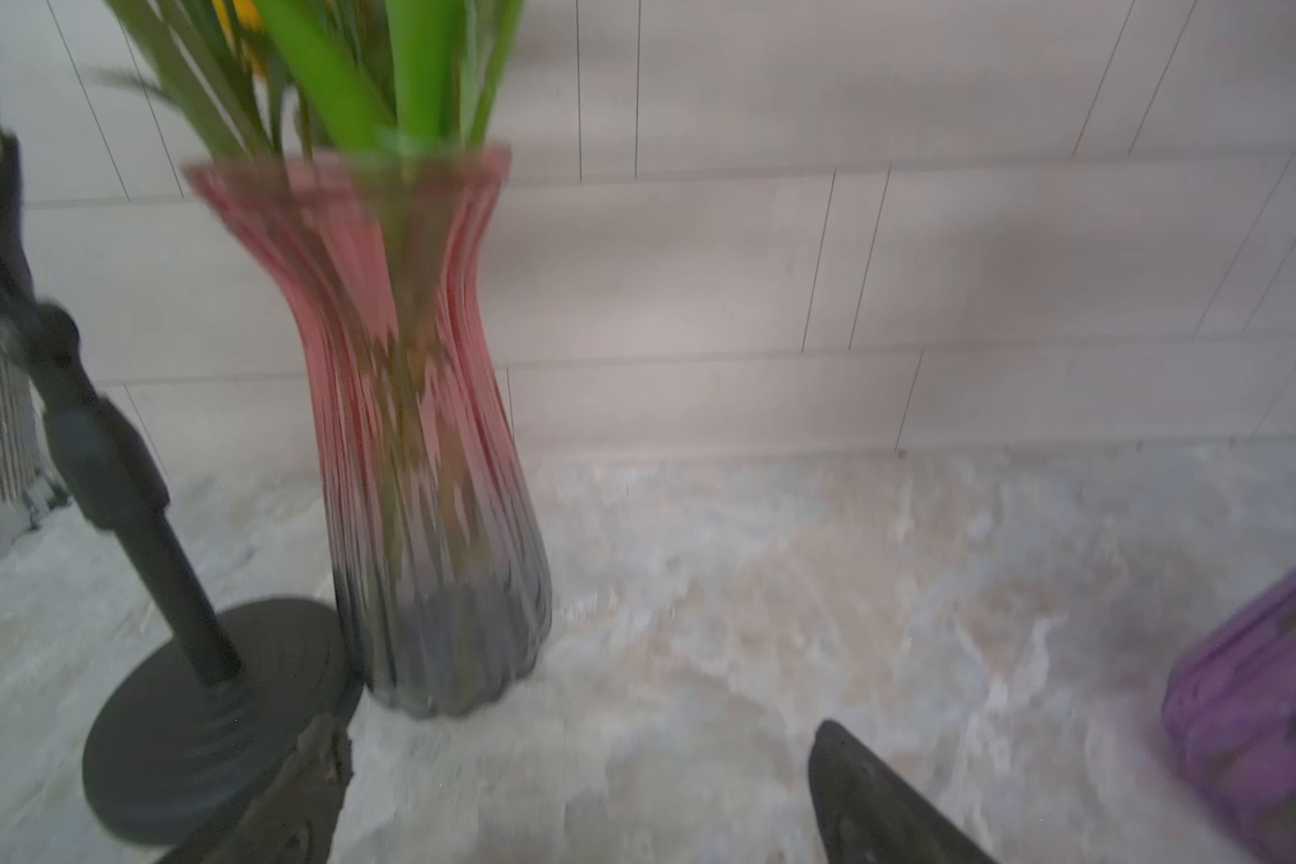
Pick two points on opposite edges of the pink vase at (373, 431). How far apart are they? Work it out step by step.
Physical size ≈ 20.1 cm
Edge pixels: (348, 160), (400, 708)
Size in the image = √((400 - 348)² + (708 - 160)²) = 550 px
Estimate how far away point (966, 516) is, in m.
0.318
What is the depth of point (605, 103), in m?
0.325
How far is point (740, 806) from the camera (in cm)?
19.4
